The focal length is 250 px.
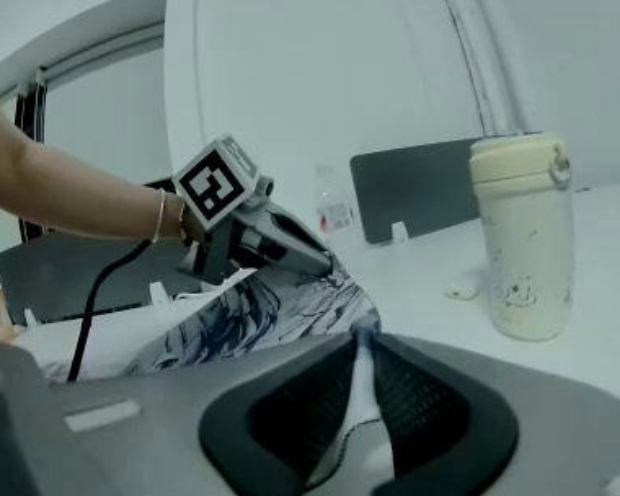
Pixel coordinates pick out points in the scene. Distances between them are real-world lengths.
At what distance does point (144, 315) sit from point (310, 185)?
52.8 centimetres

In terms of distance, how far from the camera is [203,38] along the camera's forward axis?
0.567 meters

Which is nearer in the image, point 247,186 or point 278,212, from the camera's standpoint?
point 247,186

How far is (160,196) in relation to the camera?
11.34 inches

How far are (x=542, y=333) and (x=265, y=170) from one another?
26.08 inches

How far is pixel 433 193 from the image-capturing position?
590 mm

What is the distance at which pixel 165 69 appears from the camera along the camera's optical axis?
1.874 ft

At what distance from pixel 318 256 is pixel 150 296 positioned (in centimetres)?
54.8

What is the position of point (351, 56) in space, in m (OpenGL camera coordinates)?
(0.104, 0.586, -0.615)

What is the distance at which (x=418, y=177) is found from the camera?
58.1 cm

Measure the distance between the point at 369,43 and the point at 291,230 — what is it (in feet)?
2.333

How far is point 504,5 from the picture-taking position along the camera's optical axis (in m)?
0.528

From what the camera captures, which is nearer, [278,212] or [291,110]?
[278,212]

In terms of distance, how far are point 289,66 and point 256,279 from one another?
639 millimetres

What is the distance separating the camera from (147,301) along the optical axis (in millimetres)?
622

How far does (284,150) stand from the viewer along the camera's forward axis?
0.652 metres

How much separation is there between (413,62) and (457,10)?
41.2 centimetres

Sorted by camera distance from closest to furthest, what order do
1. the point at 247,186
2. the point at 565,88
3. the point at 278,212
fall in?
the point at 247,186
the point at 278,212
the point at 565,88

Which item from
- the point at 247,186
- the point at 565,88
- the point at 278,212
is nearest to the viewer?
the point at 247,186

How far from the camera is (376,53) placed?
617mm

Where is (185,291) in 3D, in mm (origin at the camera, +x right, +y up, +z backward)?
(-316, -112, -619)

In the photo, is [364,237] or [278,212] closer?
[278,212]

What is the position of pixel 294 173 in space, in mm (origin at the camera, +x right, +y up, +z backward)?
(-47, 203, -666)
